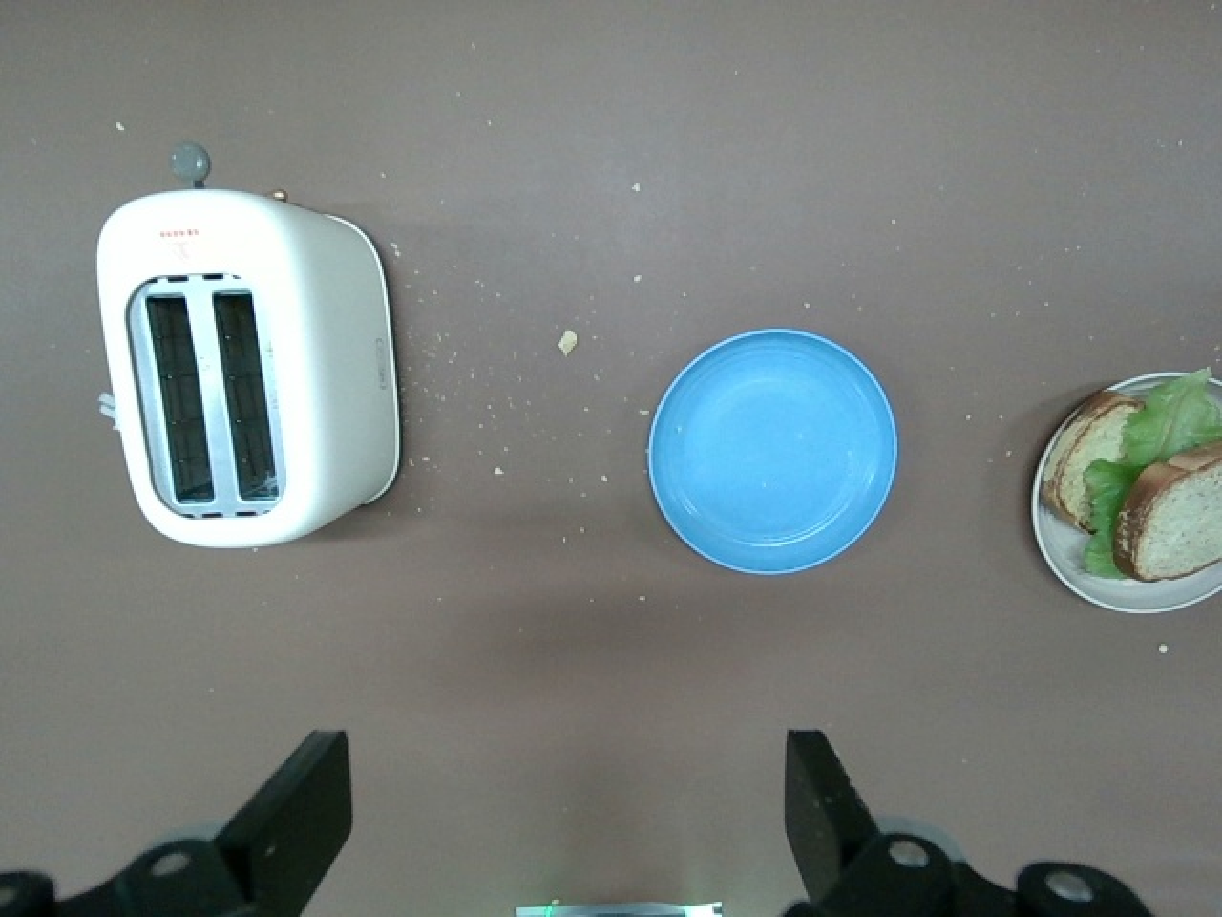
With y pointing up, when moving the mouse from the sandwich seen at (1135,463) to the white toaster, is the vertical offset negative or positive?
positive

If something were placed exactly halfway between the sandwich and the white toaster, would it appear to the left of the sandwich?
yes

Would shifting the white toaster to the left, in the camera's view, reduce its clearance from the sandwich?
no

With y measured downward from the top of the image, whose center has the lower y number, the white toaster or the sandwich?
the white toaster

